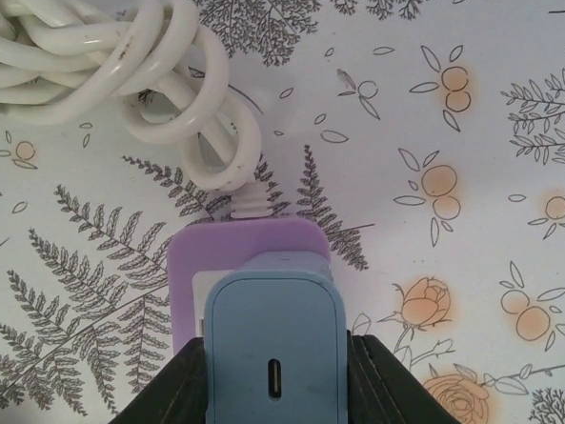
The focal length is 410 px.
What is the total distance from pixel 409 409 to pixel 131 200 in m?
0.123

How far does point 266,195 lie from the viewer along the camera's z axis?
0.492ft

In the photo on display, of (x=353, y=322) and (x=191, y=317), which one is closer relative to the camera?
(x=191, y=317)

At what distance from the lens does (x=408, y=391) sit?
0.219 feet

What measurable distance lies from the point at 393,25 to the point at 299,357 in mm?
123

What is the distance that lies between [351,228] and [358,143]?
31 mm

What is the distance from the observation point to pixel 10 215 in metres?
0.154

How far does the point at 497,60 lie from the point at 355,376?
127 mm

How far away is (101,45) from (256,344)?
0.322 ft

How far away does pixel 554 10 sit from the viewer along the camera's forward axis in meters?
0.146

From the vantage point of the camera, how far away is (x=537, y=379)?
148mm

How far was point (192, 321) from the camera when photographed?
4.77 inches

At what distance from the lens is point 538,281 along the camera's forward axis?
147mm

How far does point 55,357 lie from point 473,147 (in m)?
0.174

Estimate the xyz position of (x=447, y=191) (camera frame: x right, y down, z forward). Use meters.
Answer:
(0.059, -0.007, 0.148)

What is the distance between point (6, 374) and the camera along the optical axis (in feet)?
0.507

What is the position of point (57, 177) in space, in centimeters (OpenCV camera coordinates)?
(-8.5, -1.3, 15.3)

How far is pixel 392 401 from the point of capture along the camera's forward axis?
0.066 meters

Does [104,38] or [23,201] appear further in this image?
[23,201]

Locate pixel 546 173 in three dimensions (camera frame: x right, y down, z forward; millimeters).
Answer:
(94, -14, 147)

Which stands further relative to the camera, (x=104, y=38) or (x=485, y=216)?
(x=485, y=216)
